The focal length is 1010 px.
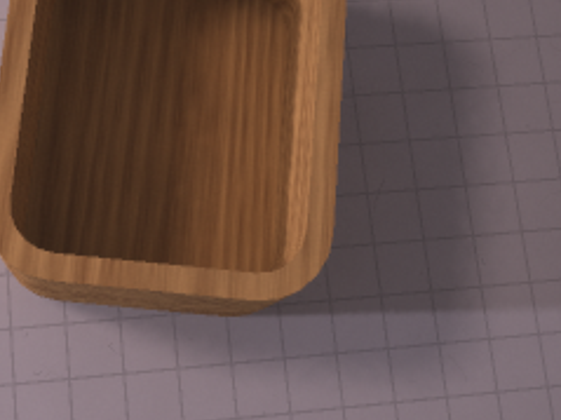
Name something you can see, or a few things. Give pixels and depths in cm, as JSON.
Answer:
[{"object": "bin", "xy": [167, 99], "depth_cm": 31.4}]

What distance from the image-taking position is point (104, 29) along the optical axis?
31.5 cm

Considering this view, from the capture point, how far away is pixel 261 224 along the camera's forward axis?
0.313 meters

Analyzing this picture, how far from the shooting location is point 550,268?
0.330 metres

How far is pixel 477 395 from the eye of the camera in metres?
0.318

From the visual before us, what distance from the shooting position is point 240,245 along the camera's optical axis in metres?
0.310

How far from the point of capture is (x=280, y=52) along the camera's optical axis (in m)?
0.324

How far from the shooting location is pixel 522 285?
1.074 feet

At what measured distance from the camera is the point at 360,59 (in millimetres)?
331

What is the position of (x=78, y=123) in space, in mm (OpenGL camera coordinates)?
(-62, 27, -308)
